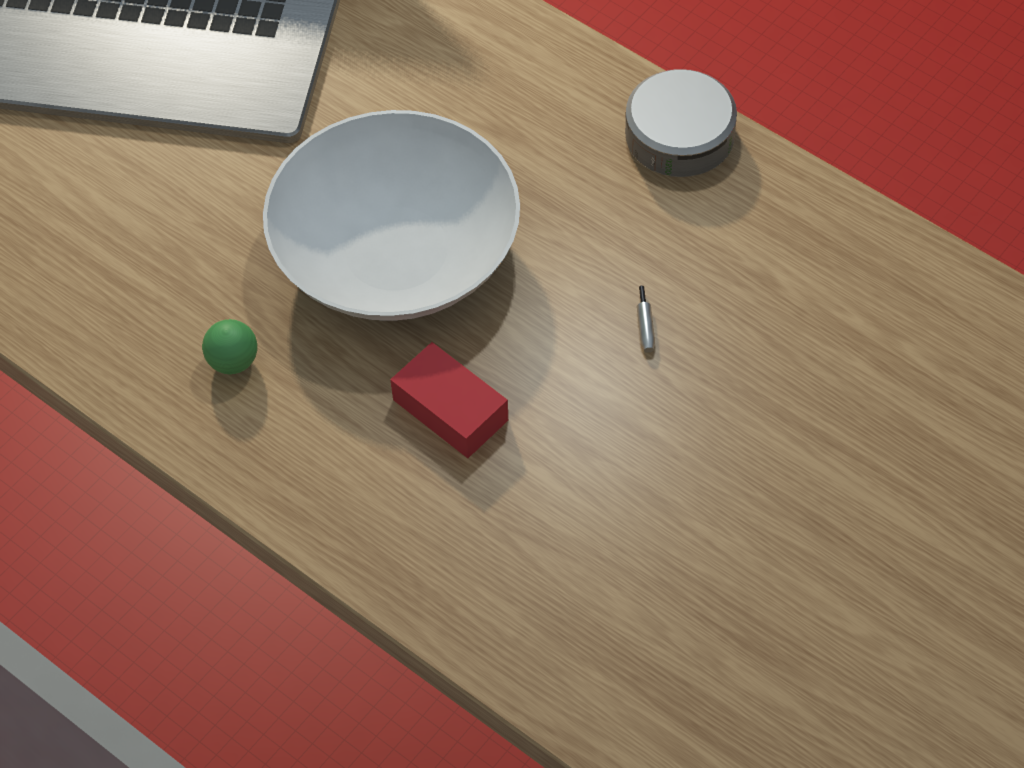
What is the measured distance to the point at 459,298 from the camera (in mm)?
1535

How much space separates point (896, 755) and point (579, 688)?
21.0cm

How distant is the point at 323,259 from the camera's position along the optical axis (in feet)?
5.27

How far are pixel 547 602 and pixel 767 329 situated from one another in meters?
0.28

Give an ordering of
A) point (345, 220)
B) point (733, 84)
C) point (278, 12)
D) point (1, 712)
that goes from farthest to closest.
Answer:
point (733, 84), point (278, 12), point (345, 220), point (1, 712)

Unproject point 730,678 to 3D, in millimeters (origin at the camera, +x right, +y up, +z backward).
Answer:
(145, -195, -1423)

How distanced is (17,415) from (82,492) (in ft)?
0.45

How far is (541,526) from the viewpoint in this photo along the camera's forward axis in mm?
1488

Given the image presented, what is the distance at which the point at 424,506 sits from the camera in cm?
149.9

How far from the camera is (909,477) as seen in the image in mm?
1502

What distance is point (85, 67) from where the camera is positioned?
1710mm

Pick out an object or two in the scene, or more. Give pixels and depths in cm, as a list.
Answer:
- ball (229, 346): 153.2 cm
- bowl (391, 214): 163.3 cm

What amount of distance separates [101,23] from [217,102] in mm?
132

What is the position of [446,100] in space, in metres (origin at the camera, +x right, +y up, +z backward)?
(-0.052, 0.224, -1.698)

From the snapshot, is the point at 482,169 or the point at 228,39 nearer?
the point at 482,169

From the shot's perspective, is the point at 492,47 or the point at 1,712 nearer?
the point at 1,712

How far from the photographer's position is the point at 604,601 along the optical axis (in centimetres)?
145.6

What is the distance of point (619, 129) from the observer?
5.503 ft
